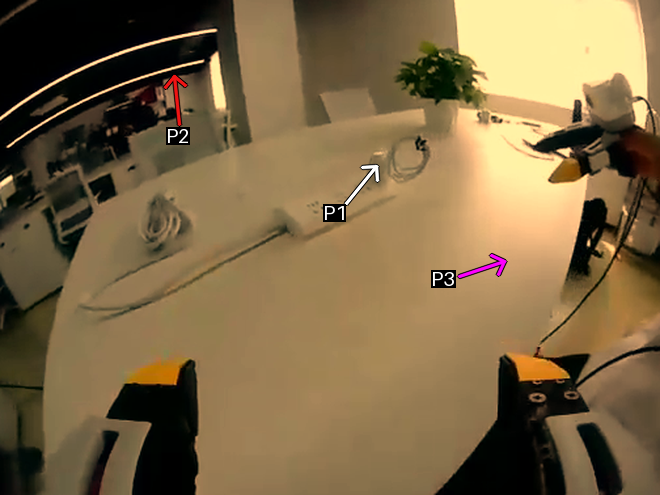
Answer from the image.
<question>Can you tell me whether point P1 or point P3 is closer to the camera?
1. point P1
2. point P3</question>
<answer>2</answer>
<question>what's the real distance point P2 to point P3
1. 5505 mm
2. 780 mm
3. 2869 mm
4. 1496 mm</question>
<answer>1</answer>
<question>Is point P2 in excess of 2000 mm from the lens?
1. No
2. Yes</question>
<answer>2</answer>
